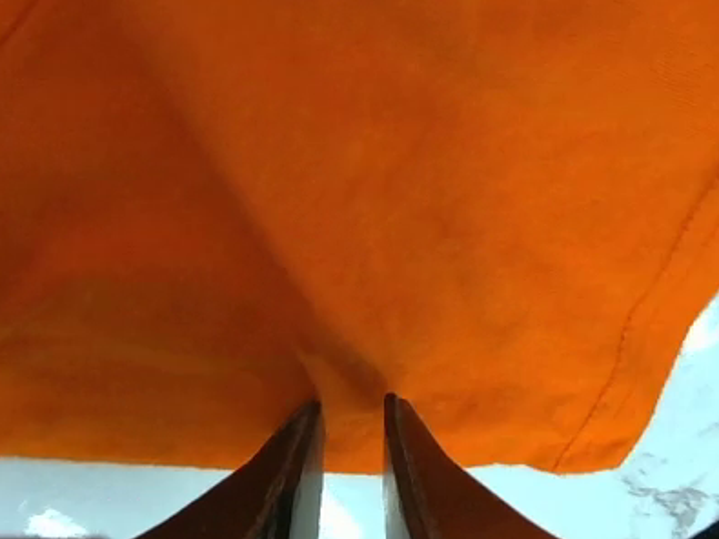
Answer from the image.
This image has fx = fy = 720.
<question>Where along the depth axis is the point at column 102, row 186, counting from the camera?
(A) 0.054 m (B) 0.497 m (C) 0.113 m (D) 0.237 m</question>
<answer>C</answer>
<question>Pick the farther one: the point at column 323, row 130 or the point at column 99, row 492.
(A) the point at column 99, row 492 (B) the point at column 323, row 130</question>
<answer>A</answer>
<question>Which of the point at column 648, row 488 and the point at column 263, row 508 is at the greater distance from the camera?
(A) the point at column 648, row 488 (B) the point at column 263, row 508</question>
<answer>A</answer>
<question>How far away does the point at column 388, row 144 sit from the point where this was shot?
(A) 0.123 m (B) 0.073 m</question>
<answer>A</answer>
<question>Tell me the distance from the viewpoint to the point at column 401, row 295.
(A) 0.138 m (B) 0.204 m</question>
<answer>A</answer>
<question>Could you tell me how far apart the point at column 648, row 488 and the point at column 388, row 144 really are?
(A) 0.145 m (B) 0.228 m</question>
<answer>A</answer>
